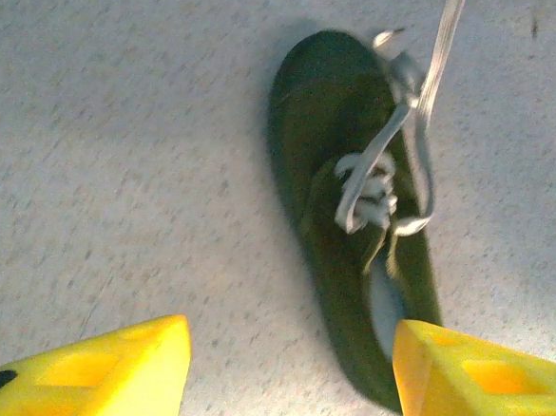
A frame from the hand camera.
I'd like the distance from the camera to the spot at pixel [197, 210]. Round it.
10 in.
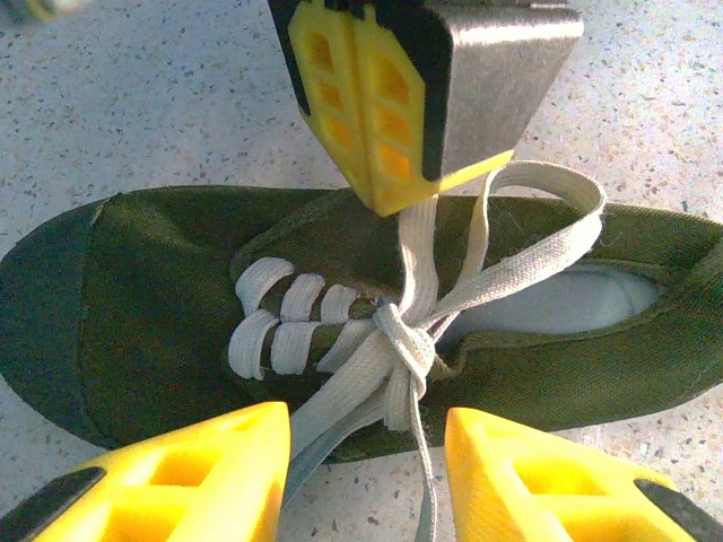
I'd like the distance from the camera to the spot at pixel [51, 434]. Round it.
7 in.
